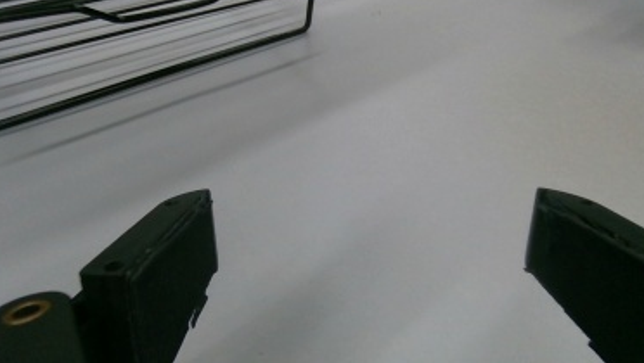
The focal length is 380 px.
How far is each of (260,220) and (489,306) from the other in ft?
0.335

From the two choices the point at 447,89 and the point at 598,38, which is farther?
the point at 598,38

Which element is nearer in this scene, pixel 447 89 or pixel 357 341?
pixel 357 341

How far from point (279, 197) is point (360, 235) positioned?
0.041 metres

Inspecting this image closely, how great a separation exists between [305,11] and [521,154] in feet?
0.607

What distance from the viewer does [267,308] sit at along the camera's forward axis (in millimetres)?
142

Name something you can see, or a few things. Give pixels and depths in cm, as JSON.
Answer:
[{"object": "rack", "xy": [137, 30], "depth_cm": 24.7}]

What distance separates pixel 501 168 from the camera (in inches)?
7.89

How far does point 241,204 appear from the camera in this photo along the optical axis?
0.170 metres

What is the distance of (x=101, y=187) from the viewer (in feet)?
0.554

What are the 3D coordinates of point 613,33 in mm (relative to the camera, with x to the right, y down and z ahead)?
(249, -126, 313)

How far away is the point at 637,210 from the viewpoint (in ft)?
0.626

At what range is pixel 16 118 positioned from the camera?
187 mm

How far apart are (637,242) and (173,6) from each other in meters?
0.295

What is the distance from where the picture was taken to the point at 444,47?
271mm

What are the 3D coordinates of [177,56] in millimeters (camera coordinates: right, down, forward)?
(-90, -78, 234)

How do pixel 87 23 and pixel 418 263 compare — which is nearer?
pixel 418 263

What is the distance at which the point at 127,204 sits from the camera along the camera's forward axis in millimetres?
165
